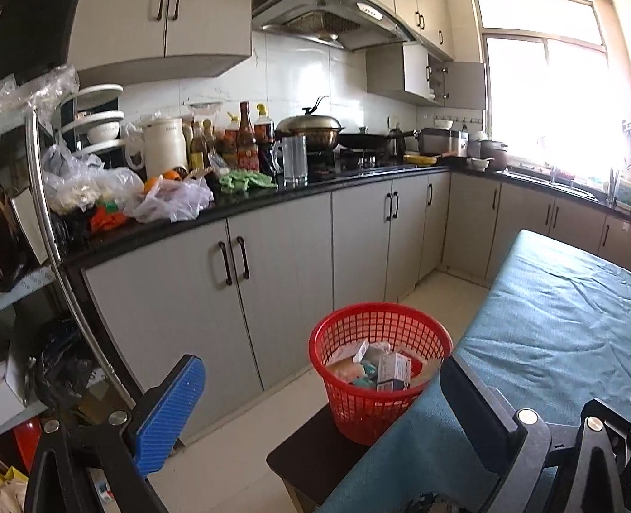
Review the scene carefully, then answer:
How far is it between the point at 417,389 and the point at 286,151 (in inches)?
31.30

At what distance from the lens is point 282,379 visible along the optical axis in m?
1.029

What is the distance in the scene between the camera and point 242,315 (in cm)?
81.2

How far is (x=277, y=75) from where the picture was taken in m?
1.198

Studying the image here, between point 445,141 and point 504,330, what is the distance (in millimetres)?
1650

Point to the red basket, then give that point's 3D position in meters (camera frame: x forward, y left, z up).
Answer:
(365, 409), at (0.307, -0.063, -0.192)

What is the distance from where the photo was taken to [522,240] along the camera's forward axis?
55.3cm

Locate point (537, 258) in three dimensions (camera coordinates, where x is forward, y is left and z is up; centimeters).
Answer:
(45.7, -47.4, 0.5)

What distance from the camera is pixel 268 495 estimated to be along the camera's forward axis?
62.1cm

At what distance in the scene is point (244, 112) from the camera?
82.8 centimetres

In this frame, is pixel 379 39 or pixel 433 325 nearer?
pixel 433 325

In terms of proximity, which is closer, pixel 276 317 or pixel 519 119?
pixel 276 317

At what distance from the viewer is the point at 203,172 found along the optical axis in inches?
25.67

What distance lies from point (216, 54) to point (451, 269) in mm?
1899

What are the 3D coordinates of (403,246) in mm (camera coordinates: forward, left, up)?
(1408, -463, 54)

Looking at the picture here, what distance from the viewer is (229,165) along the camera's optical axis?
35.60 inches

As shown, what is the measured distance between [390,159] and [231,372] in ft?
4.592

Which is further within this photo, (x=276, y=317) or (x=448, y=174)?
(x=448, y=174)
